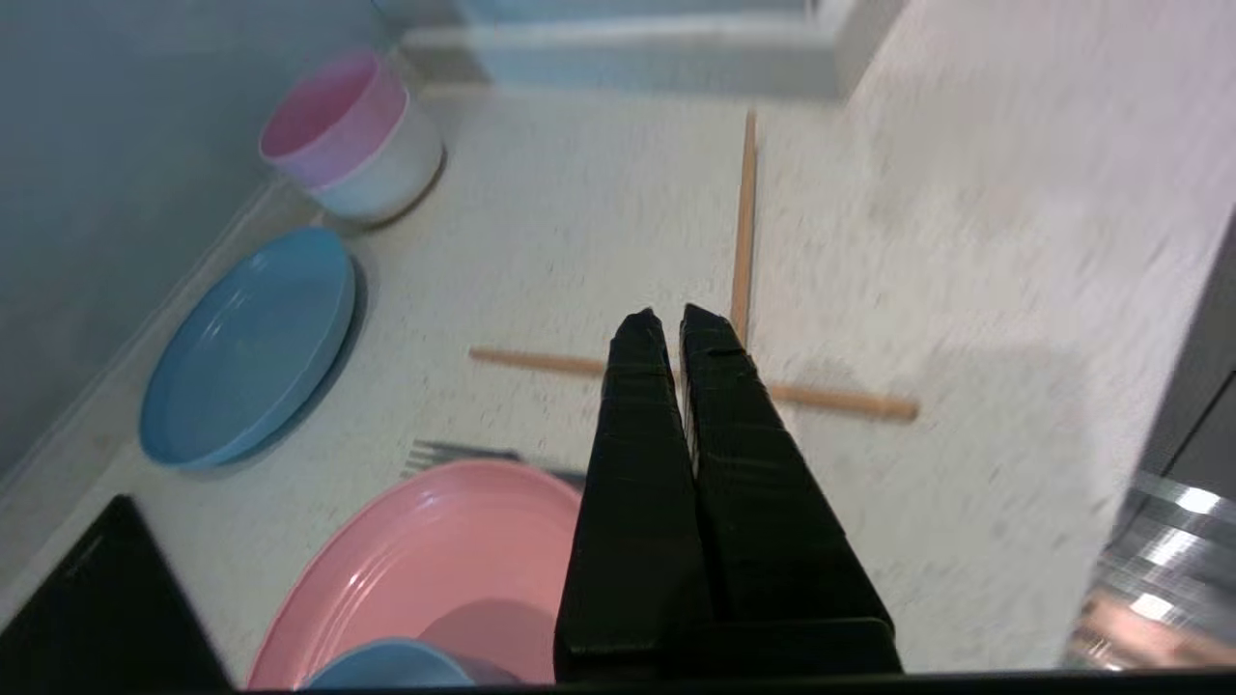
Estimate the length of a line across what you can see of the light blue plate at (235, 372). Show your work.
Actual span ≈ 20.5 cm
Endpoints: (164, 463), (339, 241)
Span in pixels = √((339 - 164)² + (463 - 241)²) = 283 px
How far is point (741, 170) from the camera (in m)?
0.36
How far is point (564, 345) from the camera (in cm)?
35.8
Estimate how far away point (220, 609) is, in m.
0.38
